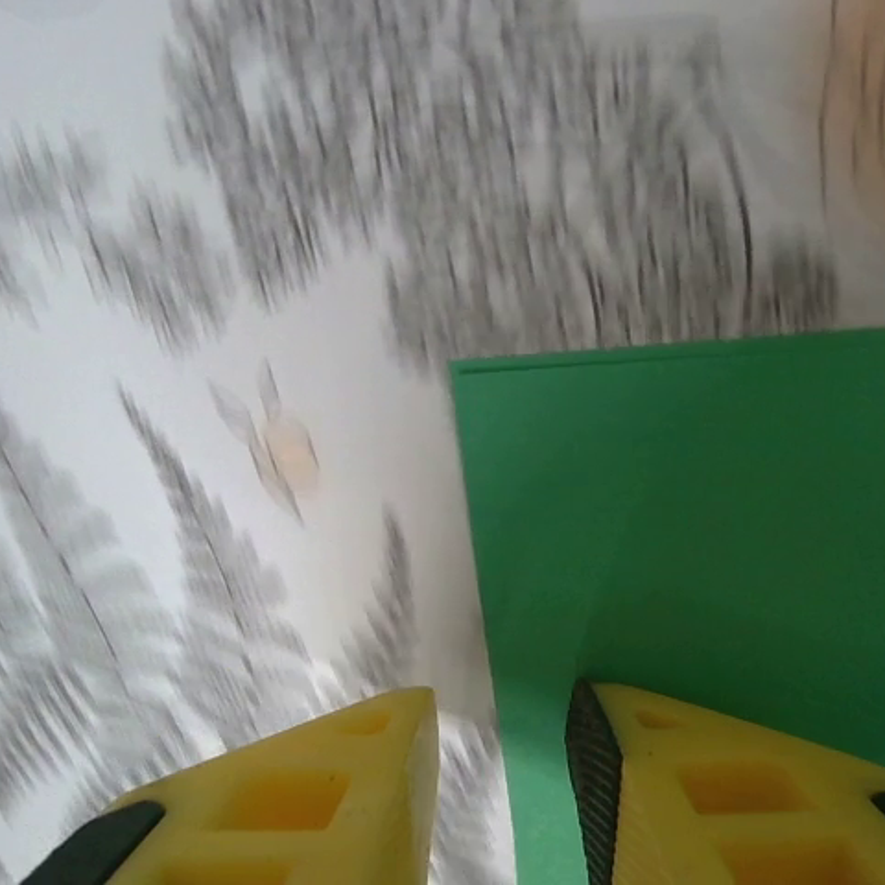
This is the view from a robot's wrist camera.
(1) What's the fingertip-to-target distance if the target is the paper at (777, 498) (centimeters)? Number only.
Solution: 4.4
